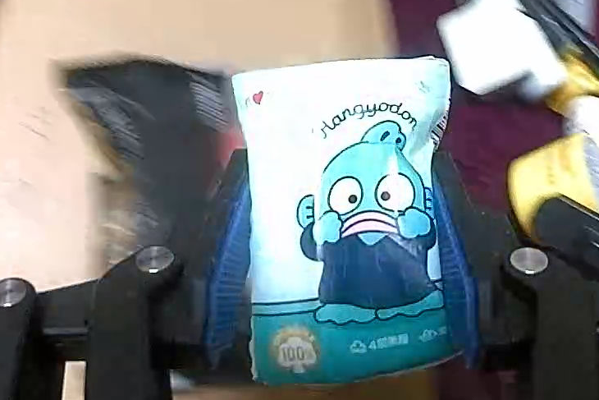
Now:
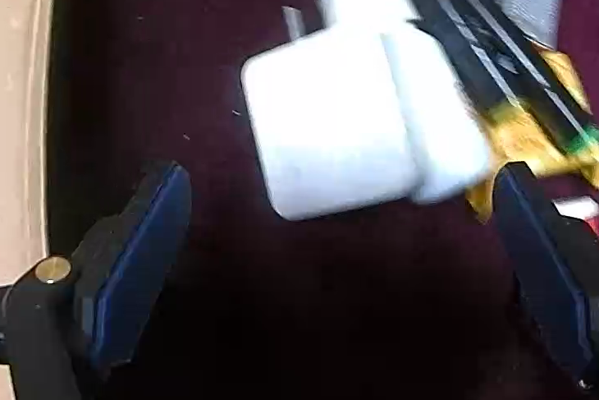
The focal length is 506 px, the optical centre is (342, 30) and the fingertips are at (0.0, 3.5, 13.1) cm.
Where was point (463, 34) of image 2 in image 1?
[546, 20]
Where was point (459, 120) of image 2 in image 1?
[549, 59]
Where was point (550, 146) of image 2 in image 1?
[596, 80]
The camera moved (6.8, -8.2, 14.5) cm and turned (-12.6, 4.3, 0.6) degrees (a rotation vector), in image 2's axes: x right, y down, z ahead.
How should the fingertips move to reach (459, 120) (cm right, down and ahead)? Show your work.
In image 1: (549, 59)
Lens distortion: significant, but it mostly cancels in the depth
Corrected for the turn = (549, 59) rotated by (12.6, -4.3, -0.6) degrees = (508, -54)
Disparity in y = -54 - 120 = -174 px
Pixels from centre = -54 - 30 = -84 px
Depth = (focal length · move down - pixels from centre · move ahead) / disparity = (506 · (-8.2) - (-84) · 14.5) / (-174) = (-4149.2 - (-1218)) / (-174) = -2931.2 / (-174) = 16.8 cm
Right of the camera ≈ 4.0 cm
Down from the camera ≈ 3.1 cm
From the fingertips = (right, down, depth) - fingertips = (4.0, 3.1, 16.8) - (0.0, 3.5, 13.1) = (4.0, -0.4, 3.7) cm
Between the fingers? no
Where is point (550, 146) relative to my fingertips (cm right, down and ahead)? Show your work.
In image 1: (596, 80)
Lens distortion: significant, but it mostly cancels in the depth
Corrected for the turn = (596, 80) rotated by (12.6, -4.3, -0.6) degrees = (551, -34)
Disparity in y = -34 - 146 = -180 px
Pixels from centre = -34 - 30 = -64 px
Depth = (focal length · move down - pixels from centre · move ahead) / disparity = (506 · (-8.2) - (-64) · 14.5) / (-180) = (-4149.2 - (-928)) / (-180) = -3221.2 / (-180) = 17.9 cm
Right of the camera ≈ 8.0 cm
Down from the camera ≈ 4.4 cm
From the fingertips = (right, down, depth) - fingertips = (8.0, 4.4, 17.9) - (0.0, 3.5, 13.1) = (8.0, 0.9, 4.8) cm
Between the fingers? no
